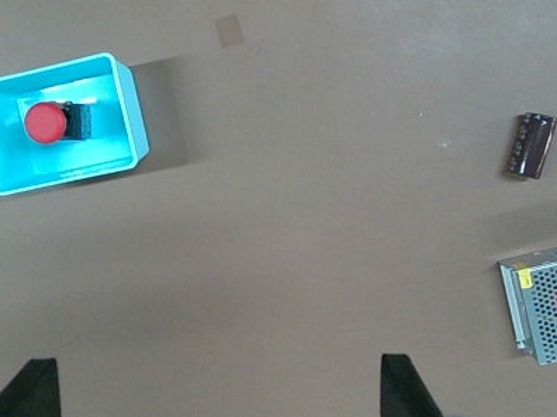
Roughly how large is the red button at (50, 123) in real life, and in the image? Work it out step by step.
Actual span ≈ 3.7 cm
Endpoints: (24, 123), (65, 123)
Span in pixels = 65 − 24 = 41 px
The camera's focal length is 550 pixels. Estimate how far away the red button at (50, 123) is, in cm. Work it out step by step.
Depth = focal length × actual span ÷ span in pixels = 550 × 3.7 ÷ 41 = 49.6 cm
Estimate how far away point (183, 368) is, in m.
0.593
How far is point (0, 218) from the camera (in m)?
0.590
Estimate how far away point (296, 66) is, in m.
0.552
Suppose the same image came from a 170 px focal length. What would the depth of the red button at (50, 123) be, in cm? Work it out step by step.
Depth = focal length × actual span ÷ span in pixels = 170 × 3.7 ÷ 41 = 15.3 cm
